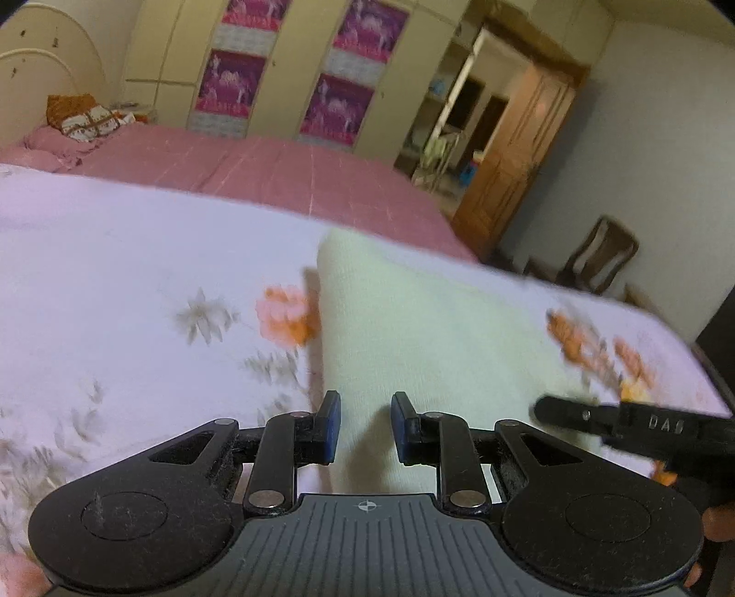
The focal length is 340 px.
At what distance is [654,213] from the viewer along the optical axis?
1567 millimetres

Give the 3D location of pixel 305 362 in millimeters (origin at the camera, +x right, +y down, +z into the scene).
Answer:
(-35, 23, 188)

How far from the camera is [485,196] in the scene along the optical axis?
9.732 ft

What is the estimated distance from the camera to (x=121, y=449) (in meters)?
0.107

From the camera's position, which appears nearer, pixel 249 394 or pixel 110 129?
pixel 249 394

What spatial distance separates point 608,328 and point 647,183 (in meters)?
2.095

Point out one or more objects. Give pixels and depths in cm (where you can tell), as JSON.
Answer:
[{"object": "wardrobe", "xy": [293, 68], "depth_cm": 166.8}, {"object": "pink bed", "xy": [284, 174], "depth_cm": 115.5}, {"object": "pale cloth", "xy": [413, 330]}, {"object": "floral sheet", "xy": [137, 284], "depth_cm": 17.1}]

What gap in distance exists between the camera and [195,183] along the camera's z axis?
92.3 cm

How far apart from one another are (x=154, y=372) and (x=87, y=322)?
5.3 cm

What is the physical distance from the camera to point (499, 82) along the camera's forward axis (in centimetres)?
424.7

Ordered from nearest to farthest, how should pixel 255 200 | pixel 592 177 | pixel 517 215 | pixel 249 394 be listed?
pixel 249 394 → pixel 255 200 → pixel 592 177 → pixel 517 215

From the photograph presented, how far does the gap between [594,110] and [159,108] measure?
316.7 cm

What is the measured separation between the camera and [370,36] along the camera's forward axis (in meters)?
1.606

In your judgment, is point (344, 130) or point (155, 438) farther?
point (344, 130)

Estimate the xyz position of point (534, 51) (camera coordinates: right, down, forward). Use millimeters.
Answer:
(1490, -2432, 2118)

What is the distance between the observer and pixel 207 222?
24.3 centimetres

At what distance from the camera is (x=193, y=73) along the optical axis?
4.912ft

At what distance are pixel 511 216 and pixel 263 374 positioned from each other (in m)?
2.850
